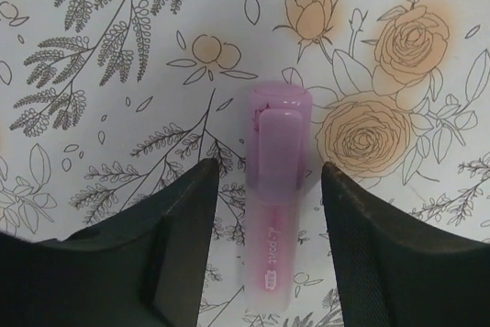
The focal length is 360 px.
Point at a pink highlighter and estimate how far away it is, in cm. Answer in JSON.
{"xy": [279, 110], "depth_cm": 12.2}
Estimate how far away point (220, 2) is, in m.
0.121
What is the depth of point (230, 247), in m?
0.173
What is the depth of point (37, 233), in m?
0.165
